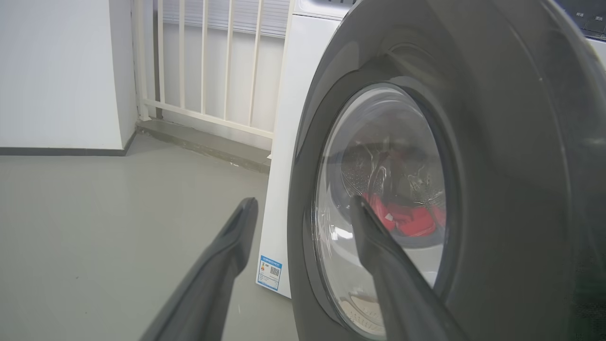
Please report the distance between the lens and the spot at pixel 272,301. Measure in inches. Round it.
27 inches

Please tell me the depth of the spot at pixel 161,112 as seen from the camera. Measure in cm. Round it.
174 centimetres

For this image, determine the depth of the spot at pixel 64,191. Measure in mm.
1011 millimetres

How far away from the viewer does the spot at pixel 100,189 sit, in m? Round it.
1.07 metres

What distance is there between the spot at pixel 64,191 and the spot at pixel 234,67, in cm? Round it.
110 centimetres

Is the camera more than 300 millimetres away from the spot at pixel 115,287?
yes

